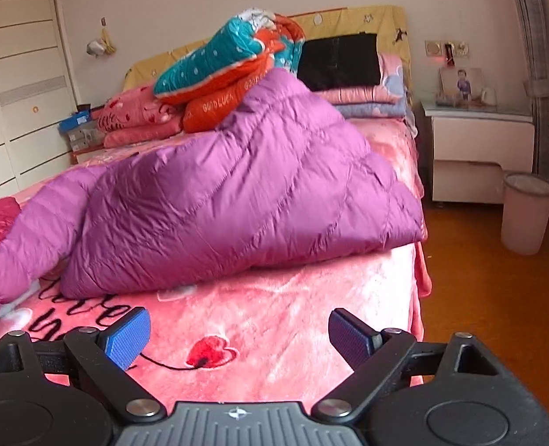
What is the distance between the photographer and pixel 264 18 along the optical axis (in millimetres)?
1162

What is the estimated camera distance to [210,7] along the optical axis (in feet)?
5.223

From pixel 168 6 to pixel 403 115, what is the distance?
1600 mm

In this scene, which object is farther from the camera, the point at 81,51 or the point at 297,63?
the point at 81,51

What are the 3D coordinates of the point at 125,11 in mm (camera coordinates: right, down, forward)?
(-1020, -1527, 1773)

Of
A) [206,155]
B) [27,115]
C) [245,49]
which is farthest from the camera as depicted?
[27,115]

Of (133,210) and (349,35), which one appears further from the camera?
(349,35)

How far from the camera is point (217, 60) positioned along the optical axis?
1137mm

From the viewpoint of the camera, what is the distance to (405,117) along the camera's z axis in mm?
1155

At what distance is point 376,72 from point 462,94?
527 millimetres

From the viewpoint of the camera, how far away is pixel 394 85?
3.706ft

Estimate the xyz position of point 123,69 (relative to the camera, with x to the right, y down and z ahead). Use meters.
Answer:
(-1.070, -1.136, 1.991)

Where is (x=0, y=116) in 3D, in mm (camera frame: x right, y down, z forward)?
(-1972, -827, 1645)

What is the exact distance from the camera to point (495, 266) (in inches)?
38.10

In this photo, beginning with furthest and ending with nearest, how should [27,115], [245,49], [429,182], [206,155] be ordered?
[27,115] → [429,182] → [245,49] → [206,155]

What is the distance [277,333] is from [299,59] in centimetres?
129.0

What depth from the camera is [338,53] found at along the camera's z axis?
1195 millimetres

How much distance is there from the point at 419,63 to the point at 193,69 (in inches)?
41.53

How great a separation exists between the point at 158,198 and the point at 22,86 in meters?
2.558

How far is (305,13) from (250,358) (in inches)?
66.77

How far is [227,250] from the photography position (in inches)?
12.27

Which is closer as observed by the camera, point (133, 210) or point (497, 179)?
point (133, 210)

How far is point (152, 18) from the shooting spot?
1740 millimetres
